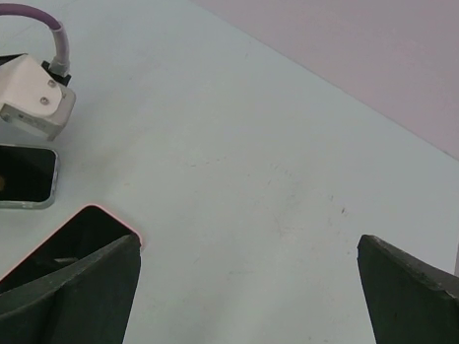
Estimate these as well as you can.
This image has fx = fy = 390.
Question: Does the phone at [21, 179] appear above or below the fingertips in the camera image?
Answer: above

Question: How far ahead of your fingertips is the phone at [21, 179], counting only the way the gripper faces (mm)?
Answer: around 186mm

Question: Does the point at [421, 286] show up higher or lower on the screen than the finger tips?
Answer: lower

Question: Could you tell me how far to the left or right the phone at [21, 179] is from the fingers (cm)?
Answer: 23.9cm left

